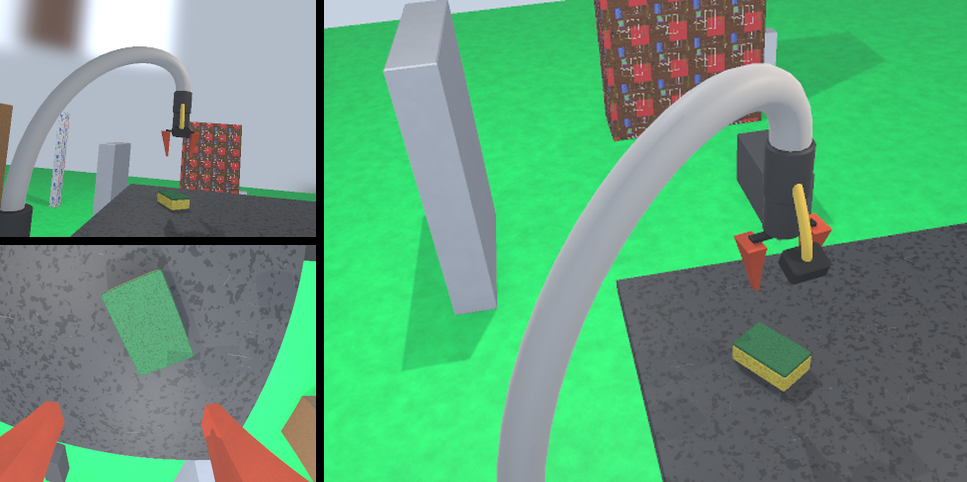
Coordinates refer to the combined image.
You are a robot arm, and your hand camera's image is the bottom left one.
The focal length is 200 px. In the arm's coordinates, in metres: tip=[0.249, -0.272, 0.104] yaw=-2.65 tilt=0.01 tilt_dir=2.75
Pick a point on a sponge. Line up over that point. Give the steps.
Sponge: at (148, 322)
Where the gripper would land: (139, 335)
Offset right in the picture: about 0.009 m
Offset up in the picture: about 0.013 m
Picture right, in the arm's axes = (cos(yaw), sin(yaw)) = (cos(-2.65), sin(-2.65)) = (-0.882, -0.472)
Picture up, in the arm's axes = (-sin(yaw), cos(yaw)) = (0.472, -0.882)
Move = offset right * picture right + offset up * picture up = 0.009 * (-0.882, -0.472) + 0.013 * (0.472, -0.882) = (-0.002, -0.016) m
Target = tip + move = (0.249, -0.272) + (-0.002, -0.016) = (0.247, -0.288) m
Distance to move = sqrt((-0.002)^2 + (-0.016)^2) = 0.016 m
Lined up before the move (within 0.02 m)? 0.016 < 0.02, so yes
